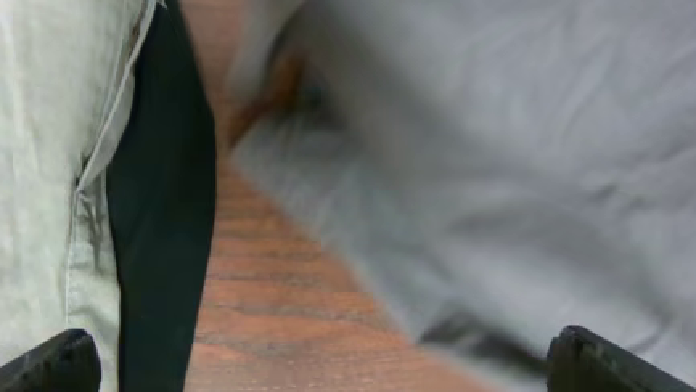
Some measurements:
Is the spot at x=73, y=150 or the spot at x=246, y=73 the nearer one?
the spot at x=73, y=150
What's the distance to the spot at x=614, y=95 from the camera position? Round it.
32 centimeters
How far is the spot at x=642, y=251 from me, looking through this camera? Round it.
30 centimeters
